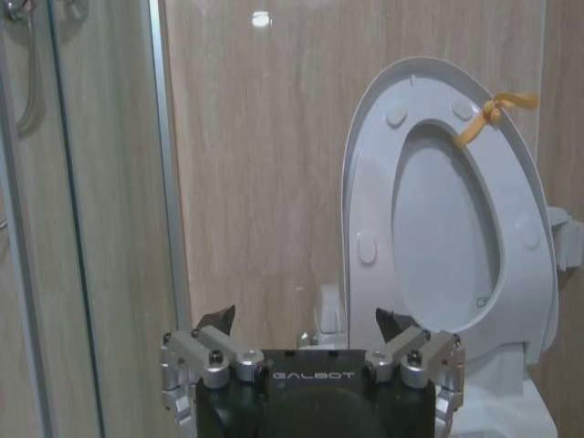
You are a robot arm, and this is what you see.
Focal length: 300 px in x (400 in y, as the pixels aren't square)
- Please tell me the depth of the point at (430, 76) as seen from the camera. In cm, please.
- approximately 59.2 cm
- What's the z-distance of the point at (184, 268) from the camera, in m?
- approximately 0.854 m
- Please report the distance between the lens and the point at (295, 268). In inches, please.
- approximately 34.9 in
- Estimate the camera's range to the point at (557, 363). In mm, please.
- approximately 857 mm
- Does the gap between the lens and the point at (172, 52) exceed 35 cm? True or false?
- true
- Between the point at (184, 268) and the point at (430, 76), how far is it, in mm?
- approximately 723 mm
